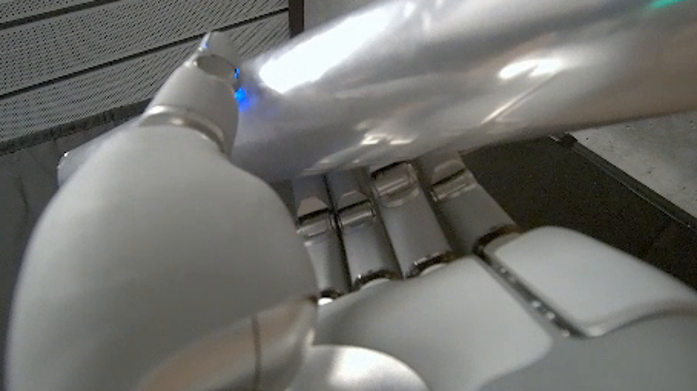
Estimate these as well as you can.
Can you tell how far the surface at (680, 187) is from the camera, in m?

It's roughly 0.695m from the lens.

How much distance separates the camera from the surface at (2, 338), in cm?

About 41.9cm from the camera.

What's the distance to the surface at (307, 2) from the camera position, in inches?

The surface at (307, 2) sits about 57.0in away.

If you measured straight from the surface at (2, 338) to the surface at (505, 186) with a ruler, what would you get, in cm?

It comes to 81.9cm.

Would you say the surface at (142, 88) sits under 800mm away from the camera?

No

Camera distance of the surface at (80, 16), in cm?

110.0cm.

